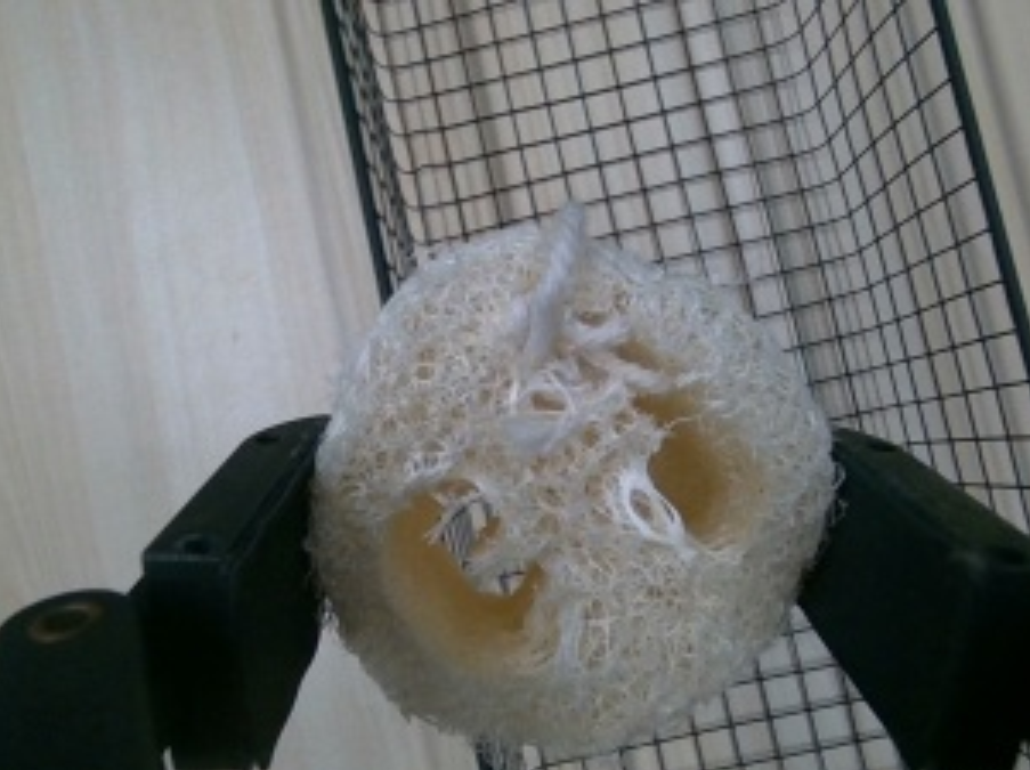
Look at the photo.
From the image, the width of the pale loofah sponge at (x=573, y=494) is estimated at 0.05 meters.
